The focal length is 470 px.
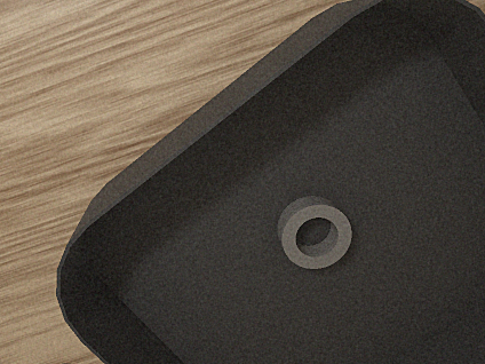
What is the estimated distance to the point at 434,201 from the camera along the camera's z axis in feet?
1.229

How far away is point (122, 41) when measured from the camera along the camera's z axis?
12.30 inches

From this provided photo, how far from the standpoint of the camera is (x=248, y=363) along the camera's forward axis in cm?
40.2

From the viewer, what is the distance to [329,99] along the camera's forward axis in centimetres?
33.9

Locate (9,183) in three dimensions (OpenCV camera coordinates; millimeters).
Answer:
(-173, 1, 333)

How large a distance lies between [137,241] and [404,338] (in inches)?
9.52

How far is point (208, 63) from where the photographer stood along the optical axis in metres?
0.324

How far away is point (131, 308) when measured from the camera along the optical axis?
37.3 centimetres

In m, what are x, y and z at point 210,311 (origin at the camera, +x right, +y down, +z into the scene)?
(-0.027, 0.106, 0.382)

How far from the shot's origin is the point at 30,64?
1.015 feet

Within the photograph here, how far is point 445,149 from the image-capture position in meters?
0.362

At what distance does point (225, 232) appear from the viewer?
36.2 centimetres

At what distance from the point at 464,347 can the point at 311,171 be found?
187 mm

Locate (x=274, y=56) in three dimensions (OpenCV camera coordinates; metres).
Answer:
(0.020, -0.080, 0.301)

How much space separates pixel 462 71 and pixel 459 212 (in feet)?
0.370

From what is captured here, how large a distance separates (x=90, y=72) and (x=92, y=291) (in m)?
0.159
